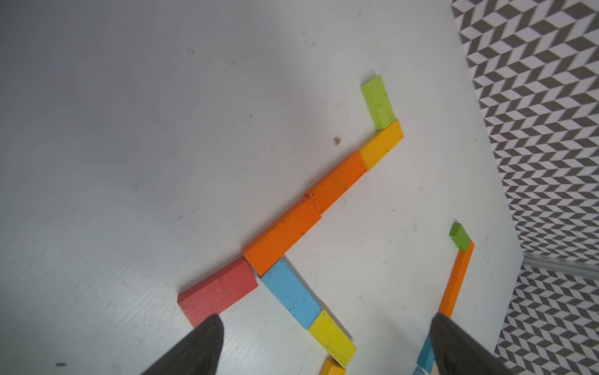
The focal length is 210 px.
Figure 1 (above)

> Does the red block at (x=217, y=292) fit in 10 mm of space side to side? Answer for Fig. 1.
No
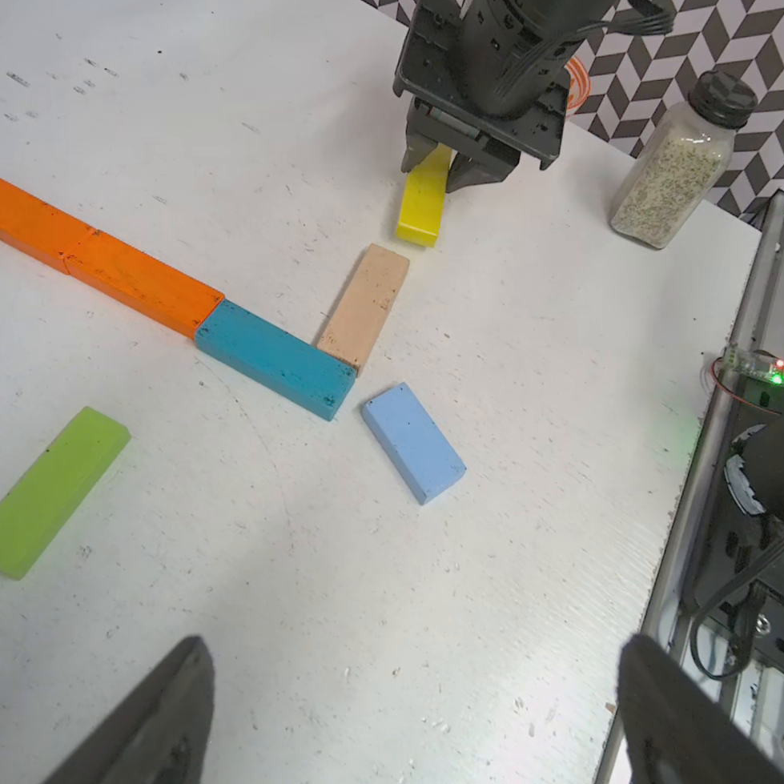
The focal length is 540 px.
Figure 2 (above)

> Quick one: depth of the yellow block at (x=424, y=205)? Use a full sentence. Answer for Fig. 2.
As far as I can tell, the yellow block at (x=424, y=205) is 387 mm from the camera.
